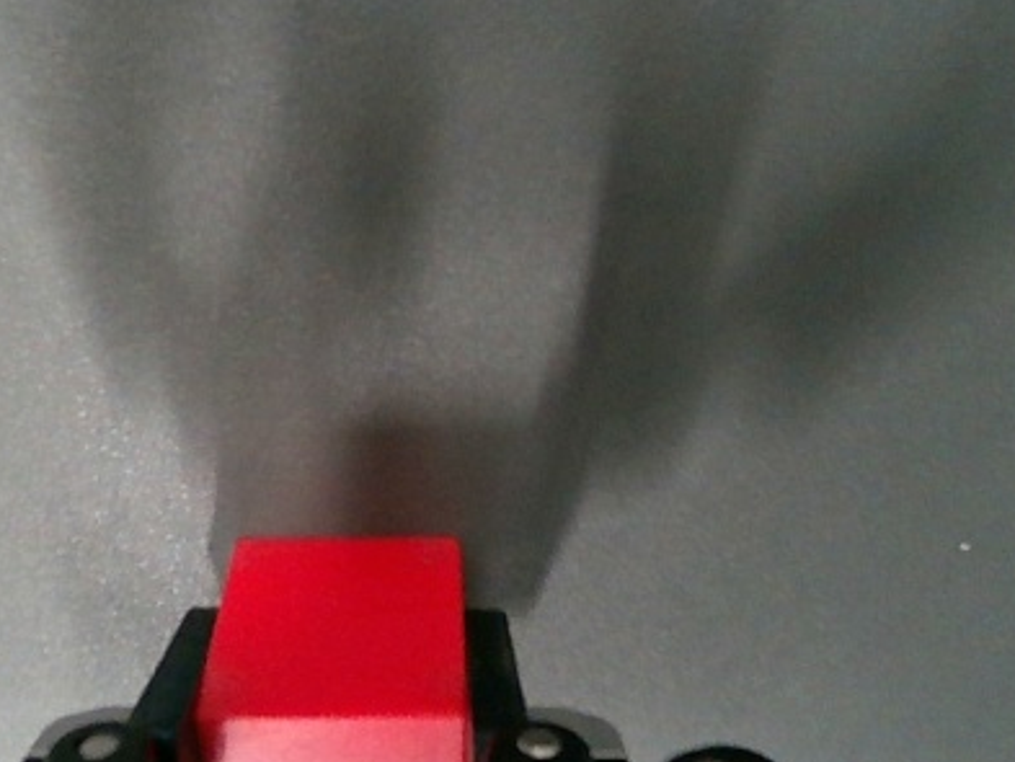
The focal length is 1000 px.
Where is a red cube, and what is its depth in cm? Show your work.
Location: (334, 698)
Edge pixels: (200, 709), (468, 709)
Size in the image = 468 − 200 = 268 px
Actual size ≈ 3.5 cm
Depth = focal length × actual size / size in the image = 1000 × 3.5 / 268 = 13.1 cm
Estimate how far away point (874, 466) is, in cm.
15.3
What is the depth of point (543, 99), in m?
0.127
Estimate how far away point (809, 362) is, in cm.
14.5
